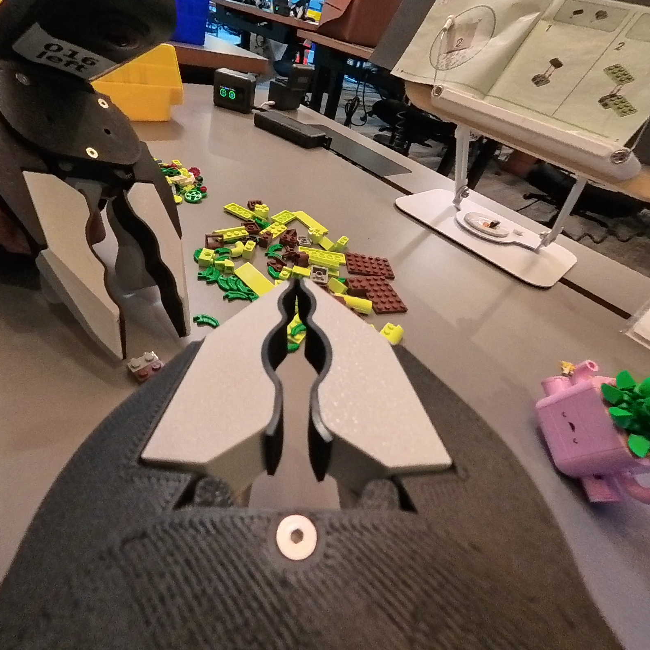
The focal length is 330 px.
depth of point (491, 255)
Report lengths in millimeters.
421 millimeters from the camera.
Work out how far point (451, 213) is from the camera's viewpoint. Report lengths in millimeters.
495 millimeters or so.
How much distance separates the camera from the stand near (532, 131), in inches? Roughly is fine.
Looks like 13 inches.
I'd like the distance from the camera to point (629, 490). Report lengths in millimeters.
It's roughly 195 millimeters from the lens.
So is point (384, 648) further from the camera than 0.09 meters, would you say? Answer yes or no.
no
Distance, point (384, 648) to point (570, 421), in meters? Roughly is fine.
Close to 0.22 meters.
